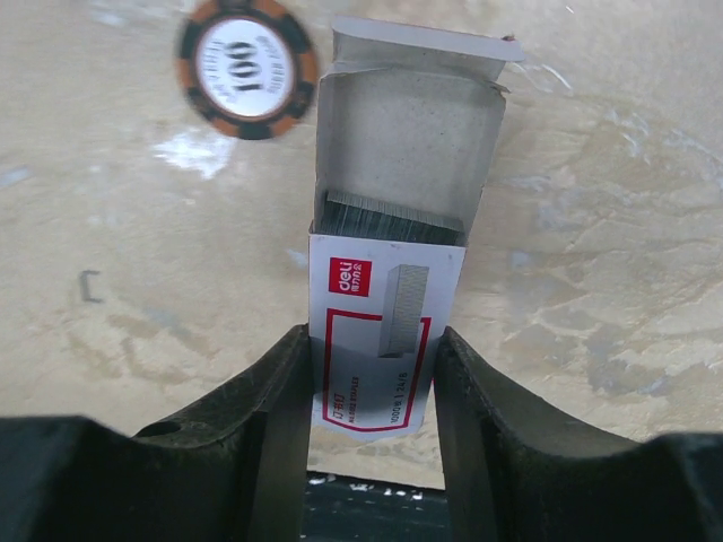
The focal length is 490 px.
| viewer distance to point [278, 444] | 0.08 m |
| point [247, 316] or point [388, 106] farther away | point [247, 316] |
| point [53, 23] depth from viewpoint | 0.14 m |
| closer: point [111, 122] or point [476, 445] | point [476, 445] |
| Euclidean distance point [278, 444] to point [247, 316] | 0.11 m |
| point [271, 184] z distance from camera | 0.16 m |
